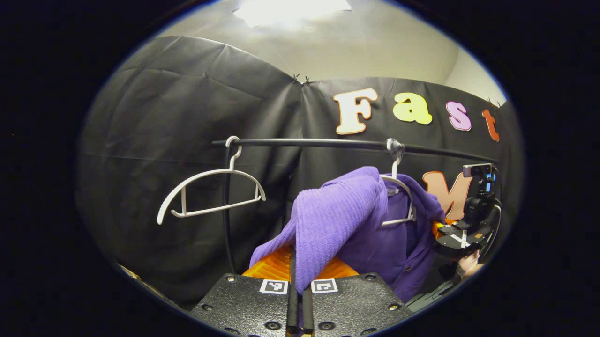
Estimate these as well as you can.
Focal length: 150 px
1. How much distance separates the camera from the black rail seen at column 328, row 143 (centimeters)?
approximately 27.8 centimetres
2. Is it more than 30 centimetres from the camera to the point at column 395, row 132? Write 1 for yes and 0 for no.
1
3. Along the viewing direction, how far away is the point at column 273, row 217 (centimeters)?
approximately 76.6 centimetres
